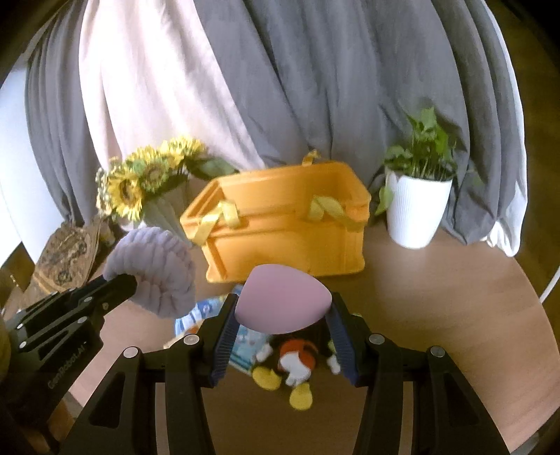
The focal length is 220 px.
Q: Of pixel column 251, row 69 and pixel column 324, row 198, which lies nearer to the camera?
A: Pixel column 324, row 198, by the look of it.
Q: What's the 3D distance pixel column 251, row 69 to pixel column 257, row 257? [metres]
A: Somewhere around 0.381m.
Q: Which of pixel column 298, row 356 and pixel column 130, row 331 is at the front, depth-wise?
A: Going with pixel column 298, row 356.
